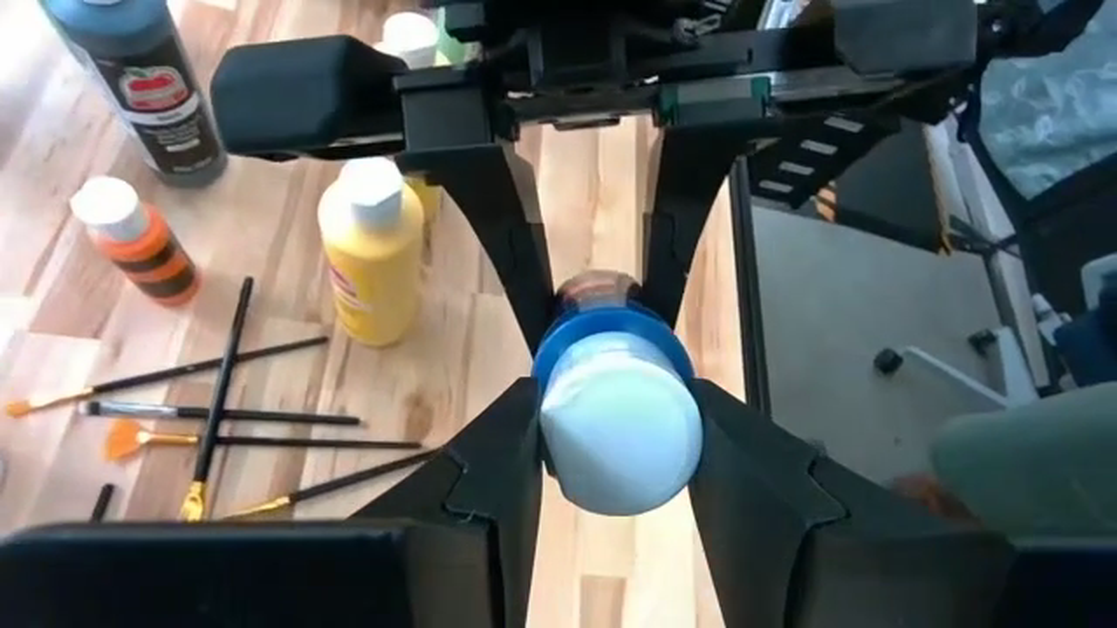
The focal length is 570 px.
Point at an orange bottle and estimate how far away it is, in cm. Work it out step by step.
Position in the image: (126, 225)
Edge pixels: (115, 263), (161, 217)
Size in pixels = √((161 - 115)² + (263 - 217)²) = 65 px
True size ≈ 3.4 cm
Depth = focal length · true size / size in pixels = 570 · 3.4 / 65 = 29.8 cm
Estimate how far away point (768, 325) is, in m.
1.526
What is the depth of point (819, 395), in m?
1.494
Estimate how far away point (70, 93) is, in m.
0.394
